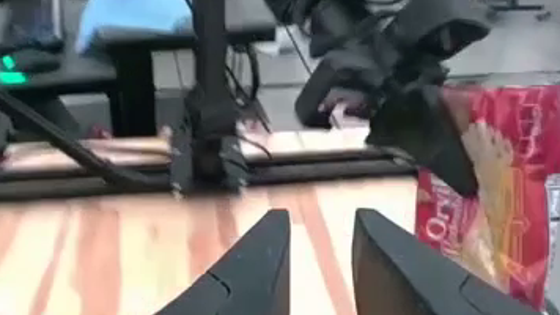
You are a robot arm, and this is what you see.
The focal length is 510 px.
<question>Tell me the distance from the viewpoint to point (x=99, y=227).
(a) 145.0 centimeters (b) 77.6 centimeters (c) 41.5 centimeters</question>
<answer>b</answer>
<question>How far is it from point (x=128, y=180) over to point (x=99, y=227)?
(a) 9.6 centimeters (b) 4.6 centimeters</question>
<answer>a</answer>
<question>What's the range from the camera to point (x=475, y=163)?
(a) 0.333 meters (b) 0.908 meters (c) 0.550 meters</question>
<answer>a</answer>
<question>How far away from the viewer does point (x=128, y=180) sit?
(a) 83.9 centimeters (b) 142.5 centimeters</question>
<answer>a</answer>
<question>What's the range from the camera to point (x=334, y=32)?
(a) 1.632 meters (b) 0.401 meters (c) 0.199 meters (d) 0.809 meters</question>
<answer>b</answer>
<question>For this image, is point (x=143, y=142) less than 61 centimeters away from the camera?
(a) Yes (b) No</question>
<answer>b</answer>
